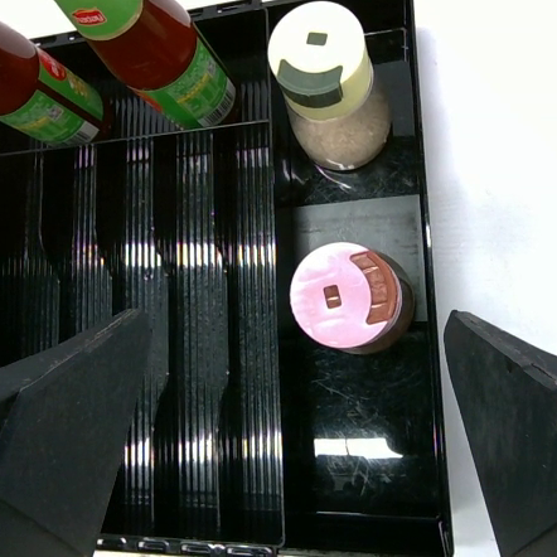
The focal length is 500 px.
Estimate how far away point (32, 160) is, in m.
0.368
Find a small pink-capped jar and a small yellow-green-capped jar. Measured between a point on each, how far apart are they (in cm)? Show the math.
Small pink-capped jar: pixel (349, 298), depth ≈ 21.4 cm
Small yellow-green-capped jar: pixel (324, 78), depth ≈ 23.1 cm
Offset in the image plane ≈ 10.1 cm
Depth offset = 23.1 - 21.4 = 1.7 cm
Straight-line distance = sqrt(offset in the image plane^2 + depth offset^2) = sqrt(10.1^2 + 1.7^2) = 10.2 cm
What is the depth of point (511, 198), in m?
0.308
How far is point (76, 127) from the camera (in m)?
0.336
